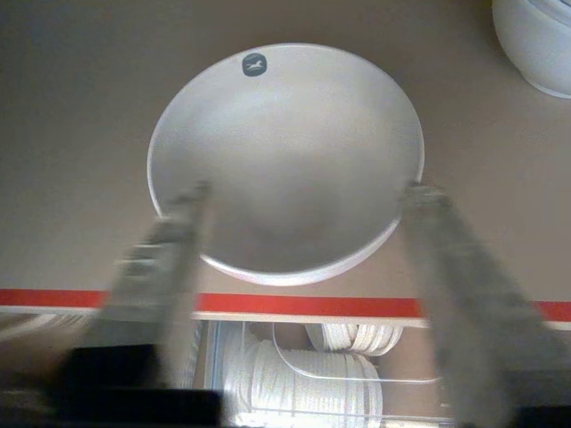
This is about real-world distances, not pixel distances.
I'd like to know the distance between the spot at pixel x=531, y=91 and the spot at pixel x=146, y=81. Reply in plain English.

From the spot at pixel x=531, y=91 to the spot at pixel x=146, y=81 it is 25.5 centimeters.

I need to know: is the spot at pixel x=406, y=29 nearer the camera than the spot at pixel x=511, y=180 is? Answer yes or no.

no

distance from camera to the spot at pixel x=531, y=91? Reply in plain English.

The distance from the camera to the spot at pixel x=531, y=91 is 25.4 centimeters.

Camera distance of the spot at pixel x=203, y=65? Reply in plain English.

The spot at pixel x=203, y=65 is at a depth of 29.1 centimeters.

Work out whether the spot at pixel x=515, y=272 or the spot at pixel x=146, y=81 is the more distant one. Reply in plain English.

Of the two, the spot at pixel x=515, y=272 and the spot at pixel x=146, y=81, the farther is the spot at pixel x=146, y=81.

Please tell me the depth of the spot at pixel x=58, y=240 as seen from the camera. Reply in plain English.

Seen from the camera, the spot at pixel x=58, y=240 lies at a depth of 23.8 centimeters.

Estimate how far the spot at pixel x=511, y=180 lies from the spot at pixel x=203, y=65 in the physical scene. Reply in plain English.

The direct distance between the spot at pixel x=203, y=65 and the spot at pixel x=511, y=180 works out to 21.5 centimeters.

